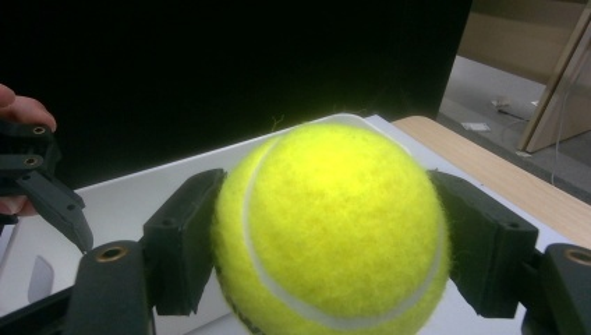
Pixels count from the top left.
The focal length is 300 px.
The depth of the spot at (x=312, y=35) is 106.2 cm.
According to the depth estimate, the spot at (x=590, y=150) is 153.1 cm from the camera.
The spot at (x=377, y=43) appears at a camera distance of 120.4 cm.
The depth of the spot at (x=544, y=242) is 28.9 cm.
